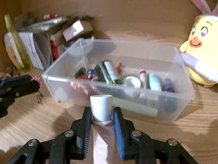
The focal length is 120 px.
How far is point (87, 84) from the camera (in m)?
0.181
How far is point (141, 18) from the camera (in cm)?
31.0
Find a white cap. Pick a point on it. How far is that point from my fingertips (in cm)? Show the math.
Where the fingertips would meet: at (101, 115), depth ≈ 12.9 cm
White cap: at (101, 107), depth ≈ 10.6 cm
Forward = object depth − fingertip depth = 10.6 − 12.9 = -2.3 cm
Right of the fingertips ≈ -0.1 cm
Down from the fingertips ≈ -1.3 cm
Distance = √(forward² + right² + down²) = √((-2.3)² + (-0.1)² + (-1.3)²) = 2.6 cm
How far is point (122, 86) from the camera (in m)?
0.166
